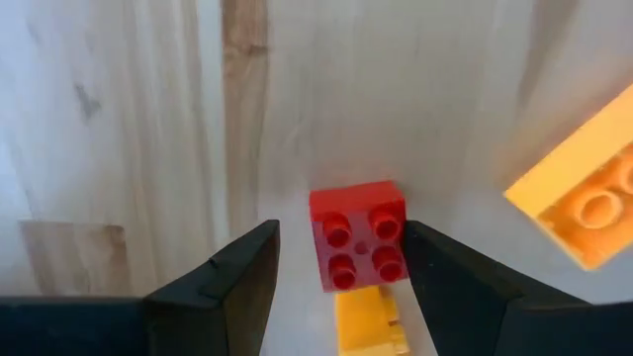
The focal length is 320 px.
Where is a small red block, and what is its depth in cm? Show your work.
Position in the image: (357, 213)
Edges: (354, 186), (368, 285)
Apparent size = sqrt((368 - 354)^2 + (285 - 186)^2) = 100 px
True size ≈ 3.5 cm
Distance from the camera = focal length * true size / apparent size = 320 * 3.5 / 100 = 11.2 cm
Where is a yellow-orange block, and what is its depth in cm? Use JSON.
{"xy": [572, 193], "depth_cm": 10.1}
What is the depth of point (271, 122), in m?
0.12
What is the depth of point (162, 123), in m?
0.12
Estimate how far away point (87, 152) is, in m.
0.12
